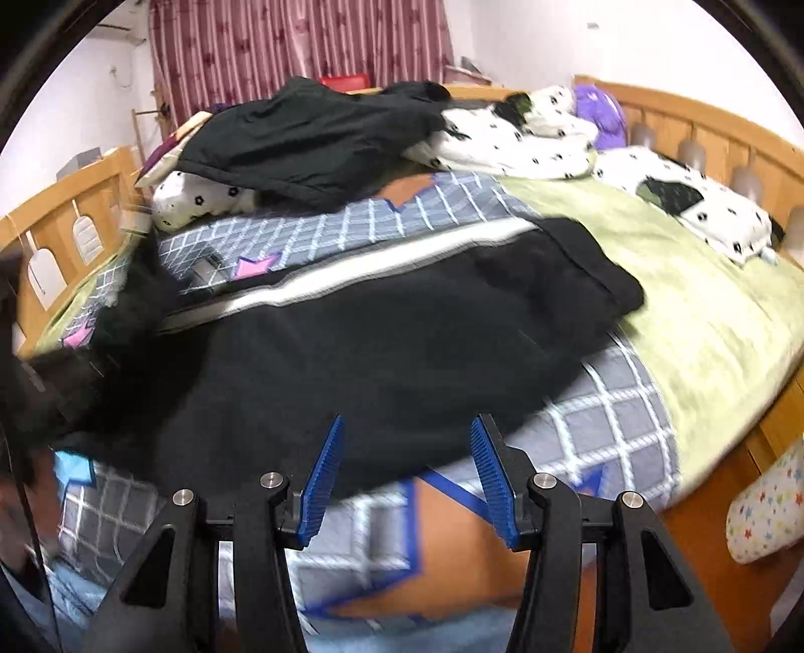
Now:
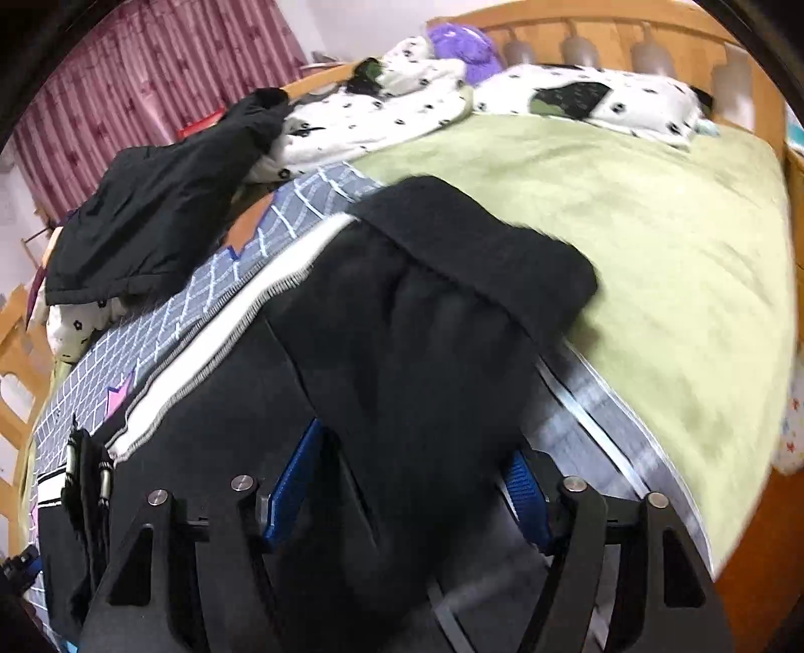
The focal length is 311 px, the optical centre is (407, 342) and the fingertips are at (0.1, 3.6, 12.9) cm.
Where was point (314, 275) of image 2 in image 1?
[509, 247]
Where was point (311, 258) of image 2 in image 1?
[508, 238]
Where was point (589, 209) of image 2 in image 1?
[652, 279]
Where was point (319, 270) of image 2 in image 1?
[513, 246]
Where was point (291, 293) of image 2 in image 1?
[489, 251]
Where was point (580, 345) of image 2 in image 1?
[626, 331]
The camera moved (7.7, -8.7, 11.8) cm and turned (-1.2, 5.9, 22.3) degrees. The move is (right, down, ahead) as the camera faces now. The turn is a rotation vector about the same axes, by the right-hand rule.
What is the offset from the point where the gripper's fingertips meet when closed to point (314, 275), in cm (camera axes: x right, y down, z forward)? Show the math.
Match in image 1: (509, 247)
Lens distortion: too large to triangulate
Depth ≈ 15.7 cm
Right of the camera ≈ -4.9 cm
Down from the camera ≈ -3.6 cm
Offset = (right, down, depth) - fingertips = (-4.9, -3.6, 15.7) - (0.1, 3.6, 12.9) = (-5.0, -7.2, 2.8) cm
Is that point where the fingertips would close? no
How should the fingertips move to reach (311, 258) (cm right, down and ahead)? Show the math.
Match in image 1: (508, 238)
Lens distortion: too large to triangulate
Depth ≈ 16.5 cm
Right of the camera ≈ -5.4 cm
Down from the camera ≈ -4.7 cm
Offset = (right, down, depth) - fingertips = (-5.4, -4.7, 16.5) - (0.1, 3.6, 12.9) = (-5.5, -8.3, 3.6) cm
Is that point where the fingertips would close? no
